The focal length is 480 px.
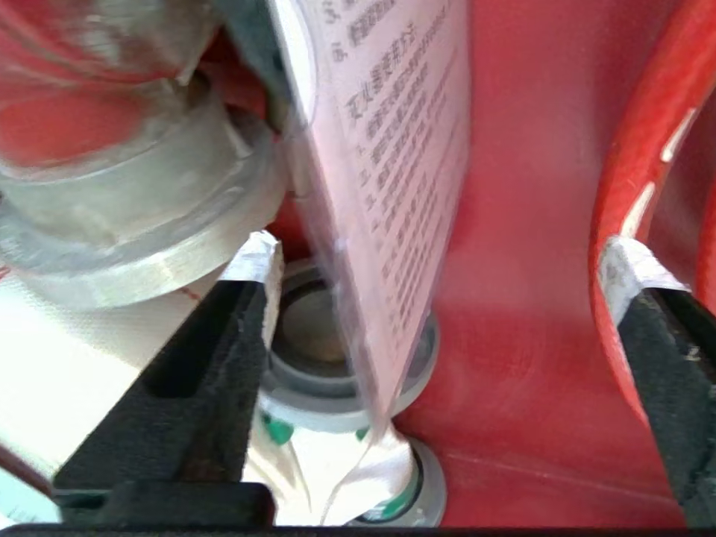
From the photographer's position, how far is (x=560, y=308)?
0.266 metres

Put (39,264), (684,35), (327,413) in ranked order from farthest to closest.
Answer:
(327,413) > (39,264) > (684,35)

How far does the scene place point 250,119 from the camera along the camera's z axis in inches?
7.23

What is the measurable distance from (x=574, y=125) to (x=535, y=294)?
0.105 m

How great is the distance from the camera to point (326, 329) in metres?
0.249

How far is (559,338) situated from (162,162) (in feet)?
0.776

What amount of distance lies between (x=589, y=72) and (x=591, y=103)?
0.013 meters

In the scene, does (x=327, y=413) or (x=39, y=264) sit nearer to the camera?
(x=39, y=264)

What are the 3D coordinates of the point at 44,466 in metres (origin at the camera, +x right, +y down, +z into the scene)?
(-0.197, 0.125, 0.327)

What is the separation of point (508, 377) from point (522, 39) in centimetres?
22.8

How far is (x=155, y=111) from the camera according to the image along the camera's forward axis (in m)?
0.145

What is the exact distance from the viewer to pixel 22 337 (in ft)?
0.653

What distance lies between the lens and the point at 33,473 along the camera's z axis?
33.8 centimetres

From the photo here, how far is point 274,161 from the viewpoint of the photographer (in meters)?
0.180

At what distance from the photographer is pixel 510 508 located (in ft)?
1.349

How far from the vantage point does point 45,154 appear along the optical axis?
139 millimetres

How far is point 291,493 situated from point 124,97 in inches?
8.99

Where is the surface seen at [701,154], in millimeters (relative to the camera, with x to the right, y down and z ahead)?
(131, -44, 172)

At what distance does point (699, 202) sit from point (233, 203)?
0.593 feet

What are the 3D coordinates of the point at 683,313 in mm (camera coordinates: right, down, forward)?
(65, 9, 90)

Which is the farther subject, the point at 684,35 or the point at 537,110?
the point at 537,110

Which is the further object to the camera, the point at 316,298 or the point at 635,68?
the point at 316,298

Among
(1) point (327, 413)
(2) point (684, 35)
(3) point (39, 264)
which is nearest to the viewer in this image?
(2) point (684, 35)
